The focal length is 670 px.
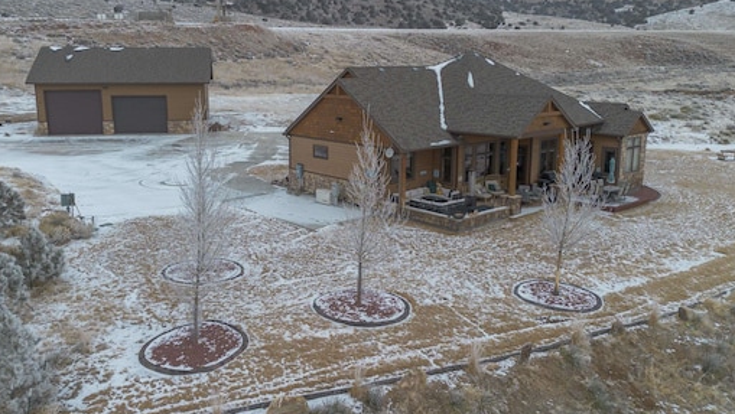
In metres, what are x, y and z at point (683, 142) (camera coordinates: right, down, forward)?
(18.24, -3.77, 39.34)

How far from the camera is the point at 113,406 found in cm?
1059

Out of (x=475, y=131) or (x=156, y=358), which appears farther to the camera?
(x=475, y=131)

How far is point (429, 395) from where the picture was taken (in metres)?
11.5

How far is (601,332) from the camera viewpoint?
46.3ft

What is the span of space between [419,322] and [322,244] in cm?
561

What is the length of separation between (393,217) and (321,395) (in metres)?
11.3

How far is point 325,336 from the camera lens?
13.3 metres

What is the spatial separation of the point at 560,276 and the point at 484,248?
2522mm

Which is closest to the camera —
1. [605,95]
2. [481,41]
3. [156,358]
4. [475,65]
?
[156,358]

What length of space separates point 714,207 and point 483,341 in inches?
608

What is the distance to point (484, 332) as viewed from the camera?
45.6 feet

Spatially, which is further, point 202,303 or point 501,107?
point 501,107

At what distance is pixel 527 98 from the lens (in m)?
24.2

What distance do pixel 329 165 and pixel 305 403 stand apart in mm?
14243

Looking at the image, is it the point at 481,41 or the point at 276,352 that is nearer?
the point at 276,352

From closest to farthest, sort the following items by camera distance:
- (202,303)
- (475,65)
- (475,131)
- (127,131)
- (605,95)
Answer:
(202,303) < (475,131) < (475,65) < (127,131) < (605,95)

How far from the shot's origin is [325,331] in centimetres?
1359

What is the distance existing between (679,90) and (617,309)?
48.1 meters

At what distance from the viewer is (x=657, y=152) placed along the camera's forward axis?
36.3 m

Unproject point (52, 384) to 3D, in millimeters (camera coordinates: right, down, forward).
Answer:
(-5243, 2959, 10908)

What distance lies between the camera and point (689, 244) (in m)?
20.3

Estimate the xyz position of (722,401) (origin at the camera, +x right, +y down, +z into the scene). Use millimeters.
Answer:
(6669, 3661, 12979)
